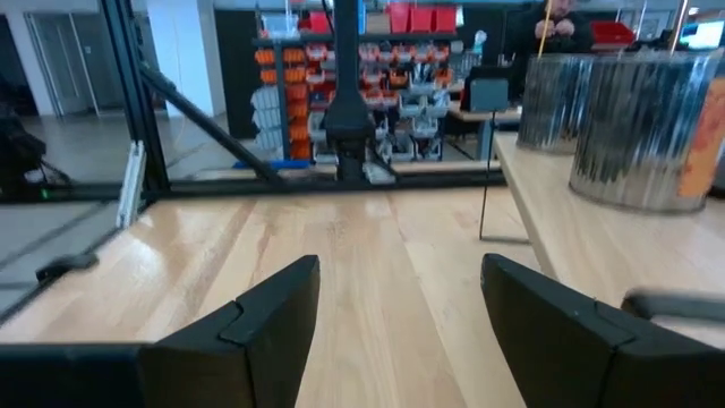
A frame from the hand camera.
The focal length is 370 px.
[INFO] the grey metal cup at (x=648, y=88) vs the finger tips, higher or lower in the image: higher
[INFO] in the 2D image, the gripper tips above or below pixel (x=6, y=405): above
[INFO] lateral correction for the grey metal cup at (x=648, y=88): right
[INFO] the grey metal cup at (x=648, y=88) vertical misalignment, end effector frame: up by 0.045 m
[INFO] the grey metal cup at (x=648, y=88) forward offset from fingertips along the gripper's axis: 0.117 m
